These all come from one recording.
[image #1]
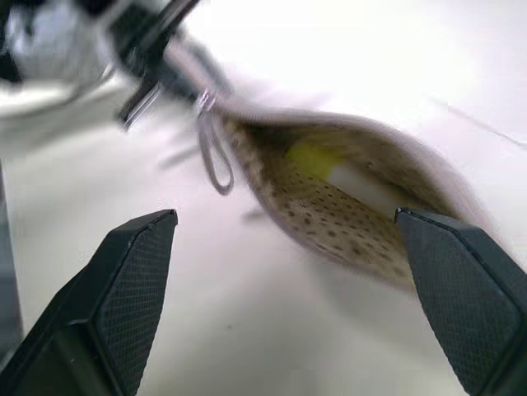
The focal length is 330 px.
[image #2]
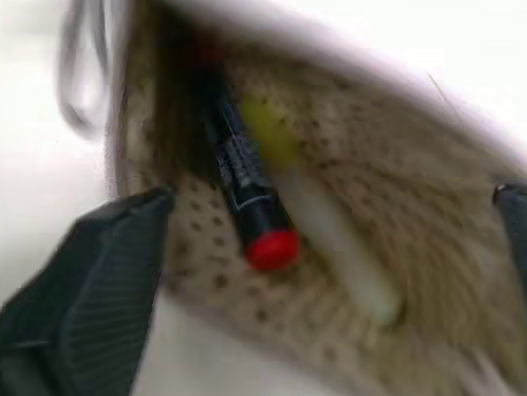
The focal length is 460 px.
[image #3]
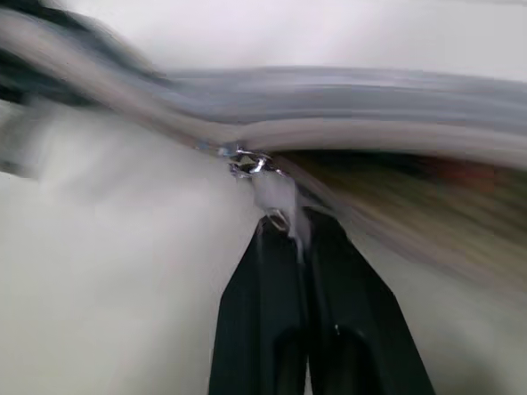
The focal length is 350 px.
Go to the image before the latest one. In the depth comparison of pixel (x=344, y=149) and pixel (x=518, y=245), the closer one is pixel (x=518, y=245).
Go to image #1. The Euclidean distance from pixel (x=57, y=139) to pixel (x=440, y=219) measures 377 millimeters.
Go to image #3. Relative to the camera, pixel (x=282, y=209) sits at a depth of 85 millimeters.
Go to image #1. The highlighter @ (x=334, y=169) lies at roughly 229 millimeters from the camera.
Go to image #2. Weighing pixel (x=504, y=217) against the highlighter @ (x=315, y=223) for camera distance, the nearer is pixel (x=504, y=217).
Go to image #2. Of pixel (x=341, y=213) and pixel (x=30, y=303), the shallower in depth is pixel (x=30, y=303).
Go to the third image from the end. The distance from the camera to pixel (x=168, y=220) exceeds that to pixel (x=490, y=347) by 35 millimeters.
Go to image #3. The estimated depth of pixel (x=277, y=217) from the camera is 82 millimeters.
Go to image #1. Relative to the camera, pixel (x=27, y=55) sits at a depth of 269 millimeters.
